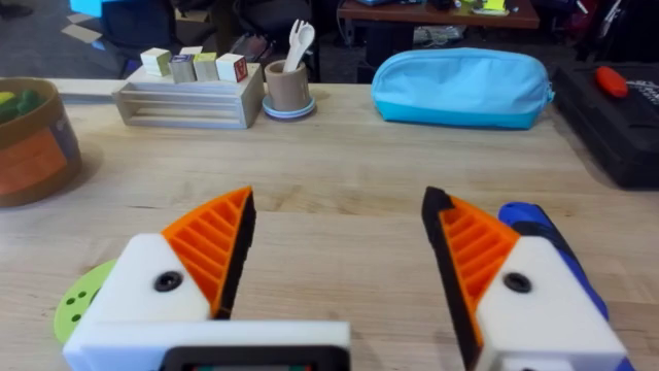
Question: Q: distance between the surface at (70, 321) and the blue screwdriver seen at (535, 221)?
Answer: about 39.7 cm

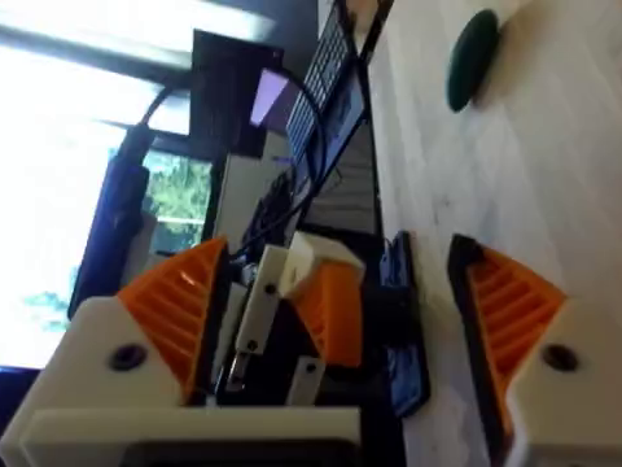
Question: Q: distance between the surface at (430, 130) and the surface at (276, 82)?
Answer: about 139.5 cm

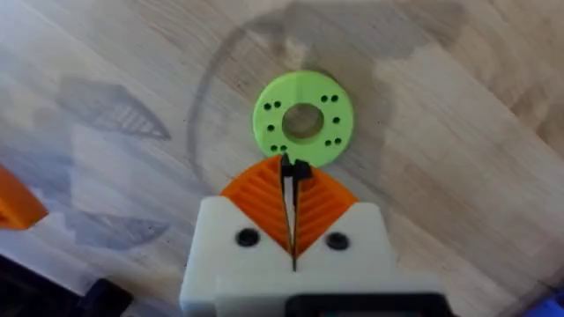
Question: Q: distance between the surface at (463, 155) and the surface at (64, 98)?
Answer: about 37.6 cm

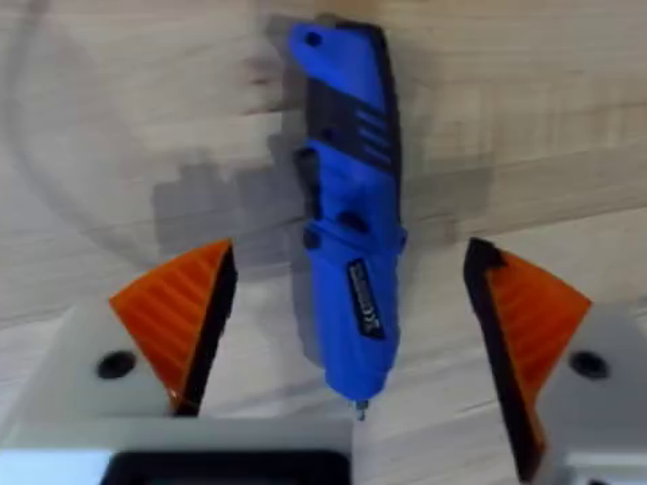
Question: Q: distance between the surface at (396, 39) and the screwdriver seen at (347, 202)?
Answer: about 8.9 cm

